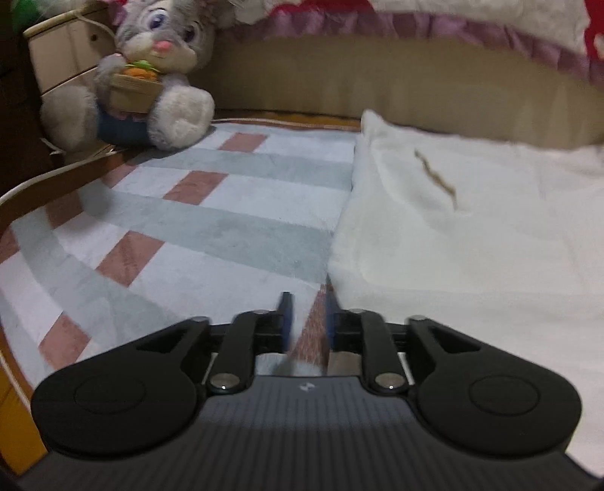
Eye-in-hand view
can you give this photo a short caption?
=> black gripper facing white fabric, with a plush toy behind
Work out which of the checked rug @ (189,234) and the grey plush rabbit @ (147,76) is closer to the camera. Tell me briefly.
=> Closer: the checked rug
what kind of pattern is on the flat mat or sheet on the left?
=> checks in white, grey and reddish brown
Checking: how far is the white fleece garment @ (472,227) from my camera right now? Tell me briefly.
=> About 26.4 cm from the camera.
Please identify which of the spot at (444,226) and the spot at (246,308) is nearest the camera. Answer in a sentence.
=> The spot at (246,308) is nearer.
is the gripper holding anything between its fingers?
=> no, nothing
